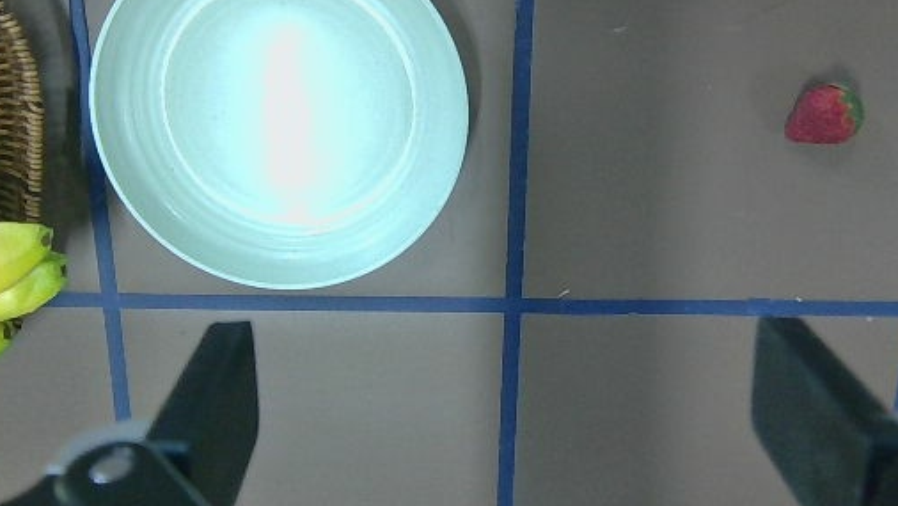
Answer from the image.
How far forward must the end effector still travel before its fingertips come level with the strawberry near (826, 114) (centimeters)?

27.9 cm.

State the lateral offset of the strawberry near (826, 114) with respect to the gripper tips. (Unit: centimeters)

Right: 18.0 cm.

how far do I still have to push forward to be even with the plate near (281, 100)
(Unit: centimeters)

29.3 cm.

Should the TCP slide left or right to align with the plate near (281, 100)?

Left.

